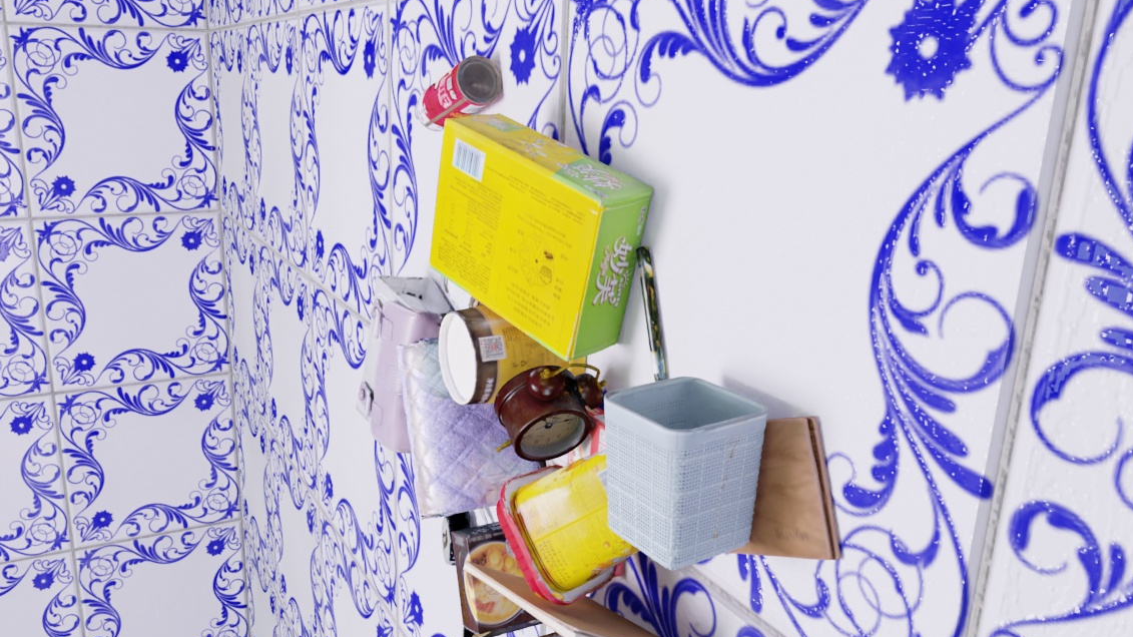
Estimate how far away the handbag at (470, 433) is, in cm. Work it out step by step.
Edge pixels: (431, 340), (431, 517)
True size: about 19.5 cm
Size in pixels = 517 - 340 = 177 px
Focal length: about 920 px
Distance from the camera = focal length * true size / size in pixels = 920 * 19.5 / 177 = 101.4 cm
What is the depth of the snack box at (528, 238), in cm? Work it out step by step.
Edge pixels: (436, 191), (631, 285)
True size: about 19.9 cm
Size in pixels = sqrt((631 - 436)^2 + (285 - 191)^2) = 216 px
Distance from the camera = focal length * true size / size in pixels = 920 * 19.9 / 216 = 84.8 cm
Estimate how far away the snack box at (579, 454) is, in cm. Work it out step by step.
Edge pixels: (590, 409), (614, 576)
True size: about 16.1 cm
Size in pixels = sqrt((614 - 590)^2 + (576 - 409)^2) = 169 px
Distance from the camera = focal length * true size / size in pixels = 920 * 16.1 / 169 = 87.6 cm
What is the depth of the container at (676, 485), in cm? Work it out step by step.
Edge pixels: (685, 377), (685, 567)
True size: about 13.8 cm
Size in pixels = 567 - 377 = 190 px
Distance from the camera = focal length * true size / size in pixels = 920 * 13.8 / 190 = 66.8 cm
